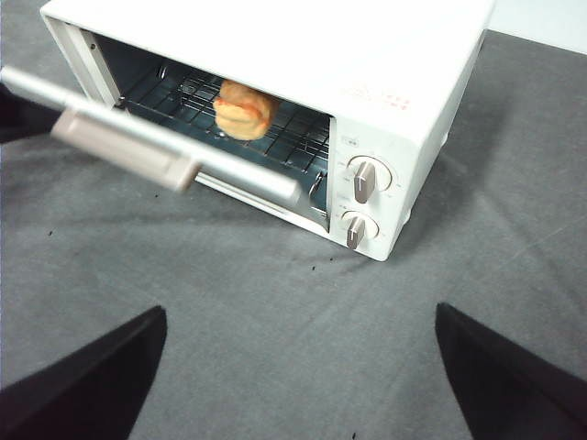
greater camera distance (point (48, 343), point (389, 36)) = point (48, 343)
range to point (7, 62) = 65 centimetres
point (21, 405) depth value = 7 centimetres
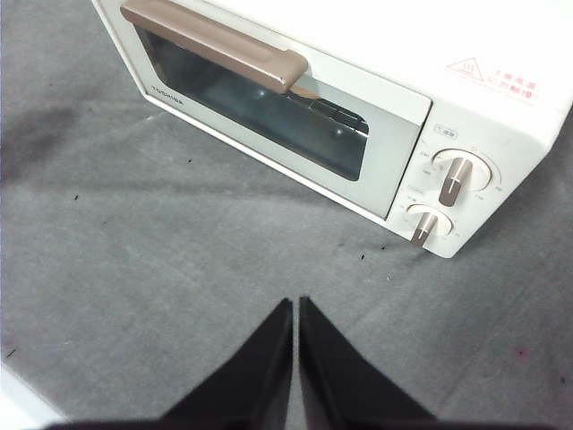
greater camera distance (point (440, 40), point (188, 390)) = point (188, 390)
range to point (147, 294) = 38 centimetres
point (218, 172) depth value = 44 centimetres
